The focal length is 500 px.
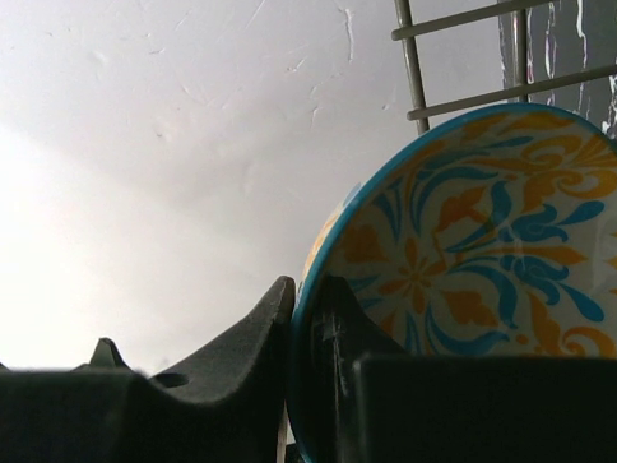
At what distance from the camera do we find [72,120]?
2.009ft

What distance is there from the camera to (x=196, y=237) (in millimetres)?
743

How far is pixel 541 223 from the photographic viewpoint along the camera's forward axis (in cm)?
16.7

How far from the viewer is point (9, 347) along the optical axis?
97.1cm

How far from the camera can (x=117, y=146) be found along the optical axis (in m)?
0.636

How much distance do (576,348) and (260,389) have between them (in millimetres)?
139

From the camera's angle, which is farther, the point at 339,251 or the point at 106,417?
the point at 339,251

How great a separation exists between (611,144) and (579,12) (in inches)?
5.95

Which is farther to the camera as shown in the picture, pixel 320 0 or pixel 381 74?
pixel 381 74

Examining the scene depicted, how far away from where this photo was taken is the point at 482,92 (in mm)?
550

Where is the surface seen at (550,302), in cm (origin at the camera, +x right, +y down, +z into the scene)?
(8.5, 2.5, 17.2)

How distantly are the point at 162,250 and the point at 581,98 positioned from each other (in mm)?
624

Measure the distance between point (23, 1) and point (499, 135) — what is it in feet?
1.784

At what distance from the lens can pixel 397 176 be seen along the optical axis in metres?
0.144

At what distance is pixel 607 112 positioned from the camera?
24.8 centimetres

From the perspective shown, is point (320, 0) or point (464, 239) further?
point (320, 0)

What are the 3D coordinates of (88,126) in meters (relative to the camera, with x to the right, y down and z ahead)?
(-0.265, -0.126, 0.617)

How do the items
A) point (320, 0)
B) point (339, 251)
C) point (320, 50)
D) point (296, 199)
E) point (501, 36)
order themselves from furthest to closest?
point (296, 199) > point (320, 50) > point (320, 0) > point (501, 36) > point (339, 251)

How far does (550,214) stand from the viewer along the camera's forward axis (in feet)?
0.543

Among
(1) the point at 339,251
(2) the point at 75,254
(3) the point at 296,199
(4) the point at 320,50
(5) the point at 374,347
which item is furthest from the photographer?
(2) the point at 75,254

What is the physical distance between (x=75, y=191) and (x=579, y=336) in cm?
66.9

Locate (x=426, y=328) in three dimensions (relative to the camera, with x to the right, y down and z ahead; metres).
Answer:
(0.041, 0.033, 0.170)

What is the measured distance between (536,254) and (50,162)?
645 mm
